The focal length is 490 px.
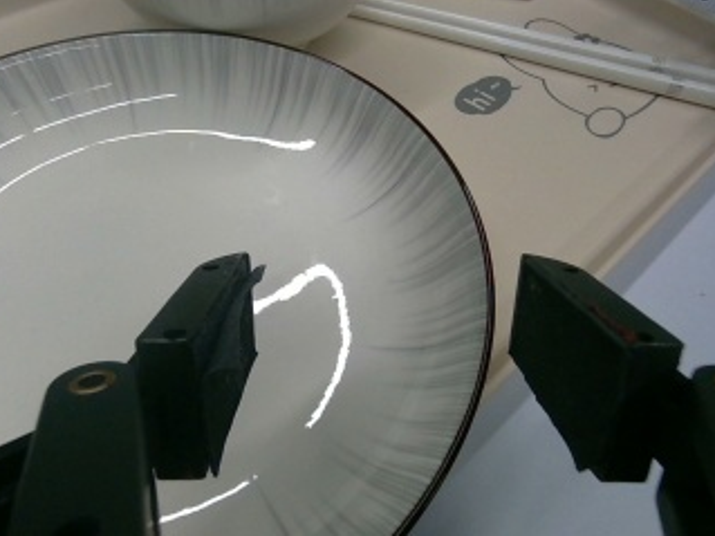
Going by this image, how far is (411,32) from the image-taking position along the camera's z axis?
0.755ft

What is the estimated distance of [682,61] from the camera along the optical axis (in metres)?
0.229

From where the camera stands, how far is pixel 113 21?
219 millimetres

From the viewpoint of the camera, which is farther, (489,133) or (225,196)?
(489,133)

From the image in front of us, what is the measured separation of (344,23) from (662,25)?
155 mm

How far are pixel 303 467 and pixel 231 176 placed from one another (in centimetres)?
10.3

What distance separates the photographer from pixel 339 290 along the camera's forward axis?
0.499ft

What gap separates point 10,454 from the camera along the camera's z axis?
60mm

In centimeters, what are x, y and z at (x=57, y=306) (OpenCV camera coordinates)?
(-9.0, 1.1, 14.1)

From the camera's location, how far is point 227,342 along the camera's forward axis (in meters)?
0.083

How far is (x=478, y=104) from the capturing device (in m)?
0.205

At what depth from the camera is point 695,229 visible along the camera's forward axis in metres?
0.179

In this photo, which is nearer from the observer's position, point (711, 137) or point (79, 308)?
point (79, 308)

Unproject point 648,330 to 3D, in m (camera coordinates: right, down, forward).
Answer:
(0.042, 0.009, 0.072)

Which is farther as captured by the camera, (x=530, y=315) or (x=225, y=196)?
(x=225, y=196)

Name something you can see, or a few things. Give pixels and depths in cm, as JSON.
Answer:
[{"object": "plate", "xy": [88, 243], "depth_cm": 15.4}, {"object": "tray", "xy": [489, 155], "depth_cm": 18.9}, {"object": "chopsticks", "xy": [556, 50], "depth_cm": 22.7}]

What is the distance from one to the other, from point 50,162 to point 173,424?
14.4 cm

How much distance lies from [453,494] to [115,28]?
9.25 inches
